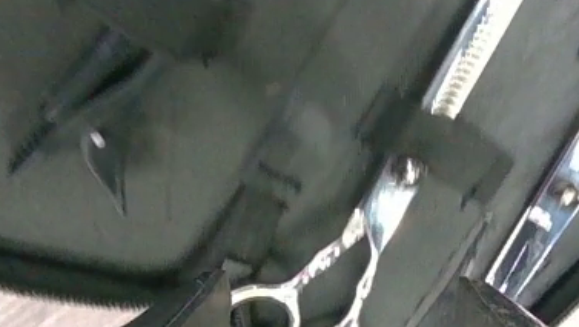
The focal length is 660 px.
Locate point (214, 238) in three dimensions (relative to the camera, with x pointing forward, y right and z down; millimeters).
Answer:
(190, -21, 22)

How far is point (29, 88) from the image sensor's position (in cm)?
15.9

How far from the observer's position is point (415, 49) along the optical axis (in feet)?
0.56

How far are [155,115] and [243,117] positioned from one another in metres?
0.02

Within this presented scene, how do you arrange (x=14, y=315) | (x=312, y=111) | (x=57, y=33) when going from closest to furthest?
(x=57, y=33) → (x=312, y=111) → (x=14, y=315)

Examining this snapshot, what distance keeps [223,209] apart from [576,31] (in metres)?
0.11

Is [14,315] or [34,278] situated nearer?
[34,278]

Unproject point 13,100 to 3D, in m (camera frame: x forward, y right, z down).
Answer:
(0.158, -0.062, -0.014)

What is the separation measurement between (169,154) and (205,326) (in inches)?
2.72

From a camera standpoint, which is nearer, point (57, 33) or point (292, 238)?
point (57, 33)

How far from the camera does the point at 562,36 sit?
0.554 ft

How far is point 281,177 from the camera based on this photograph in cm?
18.5

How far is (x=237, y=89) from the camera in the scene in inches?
6.98

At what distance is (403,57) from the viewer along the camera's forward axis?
0.17 meters

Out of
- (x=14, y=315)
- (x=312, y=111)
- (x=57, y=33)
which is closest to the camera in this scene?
(x=57, y=33)

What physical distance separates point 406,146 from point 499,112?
0.088ft

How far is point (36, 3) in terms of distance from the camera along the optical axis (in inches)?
6.06

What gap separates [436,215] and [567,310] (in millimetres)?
50

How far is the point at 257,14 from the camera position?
171mm

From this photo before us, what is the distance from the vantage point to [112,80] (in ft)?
0.53

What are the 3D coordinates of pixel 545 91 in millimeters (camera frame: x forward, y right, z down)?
(172, 68, -19)

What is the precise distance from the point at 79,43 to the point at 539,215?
0.419ft

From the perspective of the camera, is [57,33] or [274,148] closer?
[57,33]
